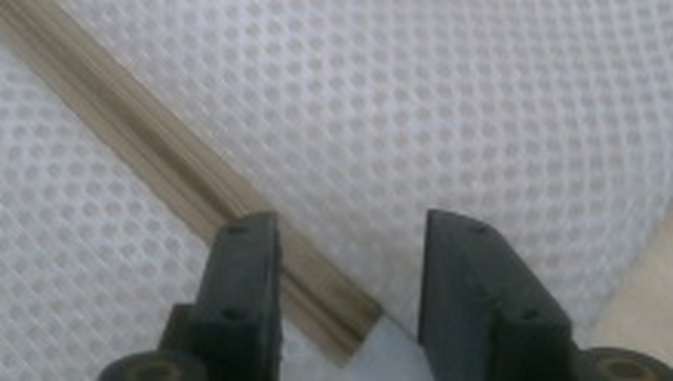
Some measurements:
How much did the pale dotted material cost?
The photo can't show what it cost.

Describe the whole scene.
Two dark gripper fingers reach in from the bottom of the view over a pale surface covered in a regular pattern of small dots. A tan, ridged strip runs diagonally from the upper left and ends between the fingers. A bit of plain beige surface shows at the lower right, and the picture is somewhat blurry.

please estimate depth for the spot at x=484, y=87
135 millimeters

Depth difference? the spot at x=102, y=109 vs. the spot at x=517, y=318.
67 millimeters

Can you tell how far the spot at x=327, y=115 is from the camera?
129 millimeters

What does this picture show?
It shows a close view of a dark two-fingered gripper over a pale, dot-patterned material with a tan strip running diagonally across it.

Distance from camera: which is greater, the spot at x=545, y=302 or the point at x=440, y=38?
The point at x=440, y=38

